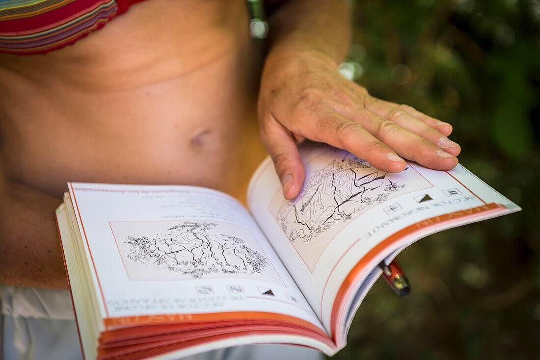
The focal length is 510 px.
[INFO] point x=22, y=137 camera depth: 17 inches
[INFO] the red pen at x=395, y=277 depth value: 13 inches
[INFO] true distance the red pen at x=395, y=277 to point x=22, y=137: 13 inches
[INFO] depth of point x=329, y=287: 13 inches
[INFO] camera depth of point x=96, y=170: 18 inches
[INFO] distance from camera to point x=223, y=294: 12 inches
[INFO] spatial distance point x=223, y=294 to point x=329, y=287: 3 inches
